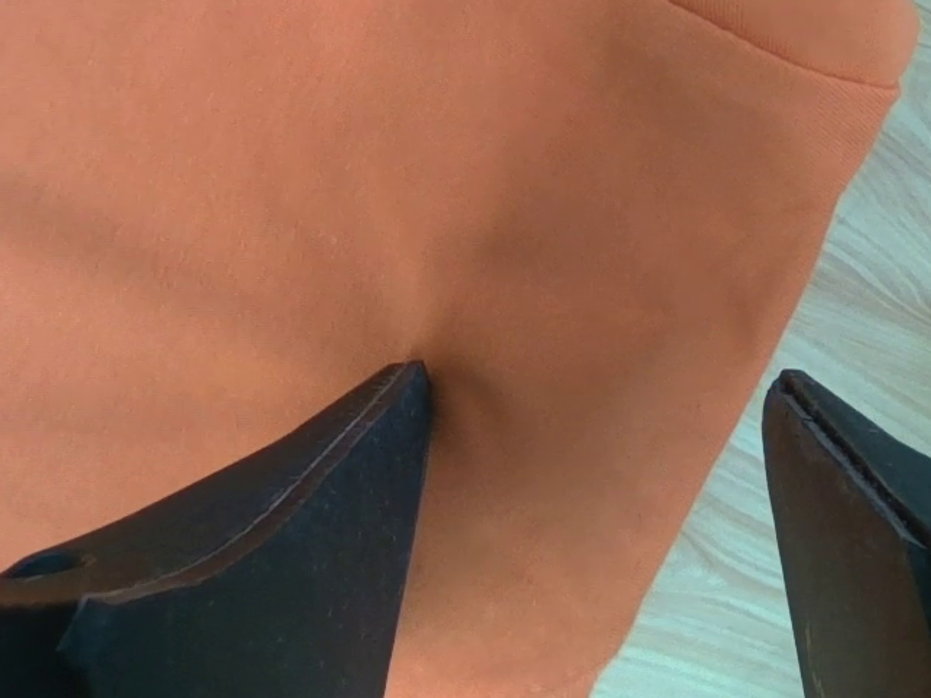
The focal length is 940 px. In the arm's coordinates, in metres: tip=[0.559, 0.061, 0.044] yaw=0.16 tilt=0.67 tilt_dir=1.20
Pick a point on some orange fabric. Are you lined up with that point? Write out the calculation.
Orange fabric: pixel (245, 77)
Spot straight below the gripper: (570, 361)
Error right in the image: about -0.047 m
Error up in the image: about 0.049 m
Image right, in the arm's axes = (cos(yaw), sin(yaw)) = (cos(0.16), sin(0.16)) = (0.987, 0.159)
Image up, in the arm's axes = (-sin(yaw), cos(yaw)) = (-0.159, 0.987)
Move = error right * image right + error up * image up = -0.047 * (0.987, 0.159) + 0.049 * (-0.159, 0.987) = (-0.054, 0.041) m
Goal = tip + move = (0.559, 0.061) + (-0.054, 0.041) = (0.505, 0.102) m
Distance to move = sqrt((-0.054)^2 + 0.041^2) = 0.068 m
Lined up (within 0.02 m)? 0.068 >= 0.02, so no
